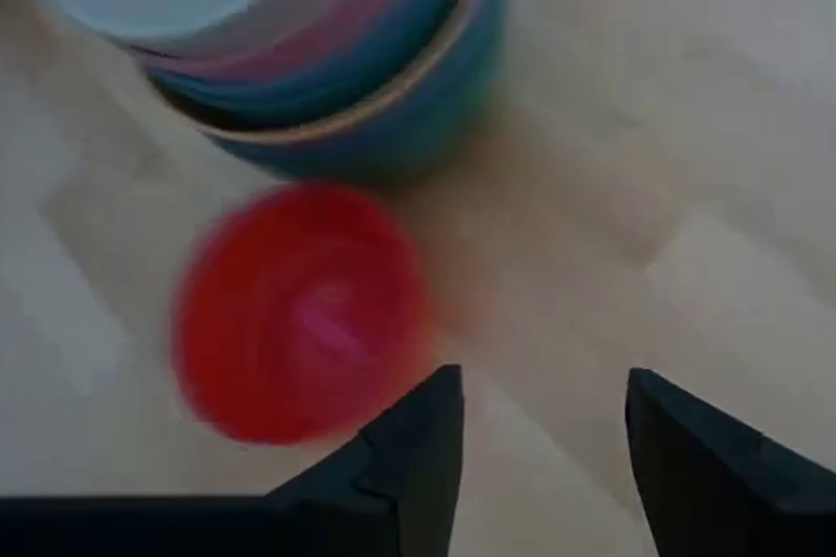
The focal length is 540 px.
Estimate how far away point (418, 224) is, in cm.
28.6
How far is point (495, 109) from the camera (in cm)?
29.6
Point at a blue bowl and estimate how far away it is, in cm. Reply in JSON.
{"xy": [307, 96], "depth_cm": 19.7}
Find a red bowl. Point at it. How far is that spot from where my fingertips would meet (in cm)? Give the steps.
Where the fingertips would meet: at (542, 389), depth ≈ 10.9 cm
Red bowl: at (304, 328), depth ≈ 27.9 cm
Forward = object depth - fingertip depth = 27.9 - 10.9 = 17.0 cm
Right of the fingertips ≈ -10.8 cm
Down from the fingertips ≈ -0.2 cm
Straight-line distance = √(forward² + right² + down²) = √(17.0² + (-10.8)² + (-0.2)²) = 20.1 cm
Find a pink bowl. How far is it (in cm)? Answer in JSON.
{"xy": [337, 30], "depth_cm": 17.6}
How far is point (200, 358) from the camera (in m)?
0.256
